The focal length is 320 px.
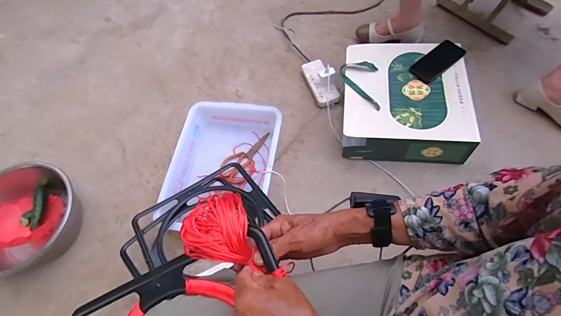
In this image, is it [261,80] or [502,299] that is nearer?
[502,299]

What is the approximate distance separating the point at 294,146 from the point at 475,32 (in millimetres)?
819

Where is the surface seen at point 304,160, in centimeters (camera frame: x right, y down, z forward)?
(7.7, 0.7, 101.1)

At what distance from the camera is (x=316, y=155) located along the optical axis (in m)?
1.019

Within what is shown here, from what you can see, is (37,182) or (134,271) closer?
(134,271)

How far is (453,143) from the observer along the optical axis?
33.41 inches

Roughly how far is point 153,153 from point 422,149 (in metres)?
0.854

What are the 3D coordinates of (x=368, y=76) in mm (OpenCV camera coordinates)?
(281, -261, 1009)

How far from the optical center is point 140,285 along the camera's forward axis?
43.8cm

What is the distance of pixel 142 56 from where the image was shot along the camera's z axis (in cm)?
128.0

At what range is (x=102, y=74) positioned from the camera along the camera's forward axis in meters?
1.264

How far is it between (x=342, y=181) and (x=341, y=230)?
0.561 m

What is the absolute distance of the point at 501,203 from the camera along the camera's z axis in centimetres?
34.4

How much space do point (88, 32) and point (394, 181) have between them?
1.396 meters

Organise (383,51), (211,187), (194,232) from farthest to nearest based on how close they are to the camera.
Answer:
(383,51)
(211,187)
(194,232)

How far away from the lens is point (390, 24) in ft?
3.833

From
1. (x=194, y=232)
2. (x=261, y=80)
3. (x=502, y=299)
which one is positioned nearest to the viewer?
(x=502, y=299)

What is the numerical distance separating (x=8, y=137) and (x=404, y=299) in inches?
55.60

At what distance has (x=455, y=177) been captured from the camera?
0.926 metres

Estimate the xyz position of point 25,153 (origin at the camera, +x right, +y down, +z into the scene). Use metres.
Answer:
(-0.922, -0.015, 1.144)

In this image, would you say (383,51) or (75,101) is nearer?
(383,51)

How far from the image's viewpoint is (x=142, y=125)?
3.744 feet

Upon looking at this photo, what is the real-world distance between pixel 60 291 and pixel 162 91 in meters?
0.725
